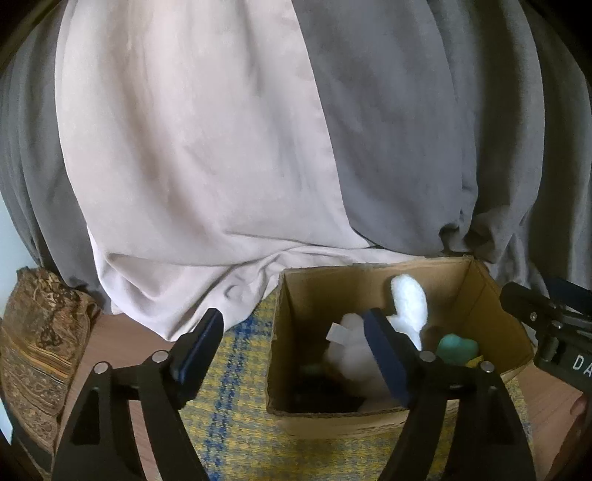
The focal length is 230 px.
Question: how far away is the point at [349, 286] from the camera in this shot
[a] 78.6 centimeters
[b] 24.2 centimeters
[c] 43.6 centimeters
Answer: b

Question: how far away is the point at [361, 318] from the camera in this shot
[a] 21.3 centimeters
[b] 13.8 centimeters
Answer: a

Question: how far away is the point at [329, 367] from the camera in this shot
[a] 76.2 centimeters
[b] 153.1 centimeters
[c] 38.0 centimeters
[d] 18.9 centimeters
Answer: d

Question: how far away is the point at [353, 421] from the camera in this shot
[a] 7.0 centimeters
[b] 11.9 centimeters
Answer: b

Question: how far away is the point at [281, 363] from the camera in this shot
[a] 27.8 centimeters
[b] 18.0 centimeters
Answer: b

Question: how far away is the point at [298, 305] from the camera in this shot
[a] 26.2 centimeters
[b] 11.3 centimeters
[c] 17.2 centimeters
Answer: a

